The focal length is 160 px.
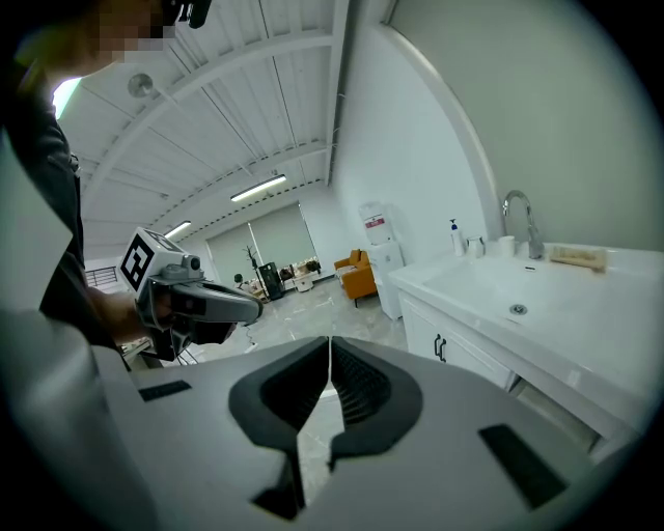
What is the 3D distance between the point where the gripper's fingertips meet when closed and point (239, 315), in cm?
10.6

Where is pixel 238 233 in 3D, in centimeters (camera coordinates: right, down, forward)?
(-238.0, -70.7, 360.7)

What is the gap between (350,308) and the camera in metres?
2.280

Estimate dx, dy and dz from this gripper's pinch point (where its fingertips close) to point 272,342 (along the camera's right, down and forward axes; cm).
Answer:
(-81.9, 106.7, 185.0)

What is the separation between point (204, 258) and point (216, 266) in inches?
17.32

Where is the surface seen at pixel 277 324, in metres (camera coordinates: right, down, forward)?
(-0.931, 1.063, 2.497)

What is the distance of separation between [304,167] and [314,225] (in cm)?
137.7

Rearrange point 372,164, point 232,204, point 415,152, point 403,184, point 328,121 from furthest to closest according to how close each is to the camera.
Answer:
point 232,204, point 328,121, point 372,164, point 403,184, point 415,152

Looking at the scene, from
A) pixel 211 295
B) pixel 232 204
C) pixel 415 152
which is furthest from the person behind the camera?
pixel 232 204

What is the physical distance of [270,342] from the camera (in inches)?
77.59

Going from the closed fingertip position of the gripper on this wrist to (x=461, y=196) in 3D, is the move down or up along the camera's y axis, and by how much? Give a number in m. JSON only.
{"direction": "up", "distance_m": 0.402}

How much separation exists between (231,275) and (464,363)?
4470mm

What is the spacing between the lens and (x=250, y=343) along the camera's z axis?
6.694 ft

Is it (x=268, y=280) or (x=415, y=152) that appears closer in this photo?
(x=415, y=152)

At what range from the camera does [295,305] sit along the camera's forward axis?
3.096 metres

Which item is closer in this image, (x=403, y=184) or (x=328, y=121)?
(x=403, y=184)

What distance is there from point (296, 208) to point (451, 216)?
3516 mm

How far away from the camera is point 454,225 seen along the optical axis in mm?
706

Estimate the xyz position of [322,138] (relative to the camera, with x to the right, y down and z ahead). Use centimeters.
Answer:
(-18.2, -224.0, 242.2)

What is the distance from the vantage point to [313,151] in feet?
8.183

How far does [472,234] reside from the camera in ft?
2.214

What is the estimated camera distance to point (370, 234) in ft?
5.355

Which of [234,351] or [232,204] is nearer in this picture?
[234,351]

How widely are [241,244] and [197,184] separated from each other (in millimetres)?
1765

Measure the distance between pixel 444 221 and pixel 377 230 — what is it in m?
0.763

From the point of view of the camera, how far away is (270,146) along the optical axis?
2.178 m

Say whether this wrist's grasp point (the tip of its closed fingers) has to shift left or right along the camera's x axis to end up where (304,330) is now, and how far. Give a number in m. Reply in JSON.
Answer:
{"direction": "left", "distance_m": 0.376}
